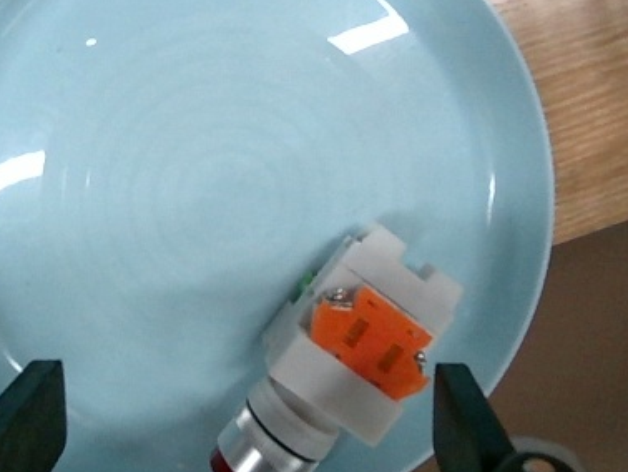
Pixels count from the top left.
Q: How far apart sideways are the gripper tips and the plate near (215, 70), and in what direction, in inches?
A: Left: 0.5 inches.
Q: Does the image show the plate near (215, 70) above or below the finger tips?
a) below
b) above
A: b
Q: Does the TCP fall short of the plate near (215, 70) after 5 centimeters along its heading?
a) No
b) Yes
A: a
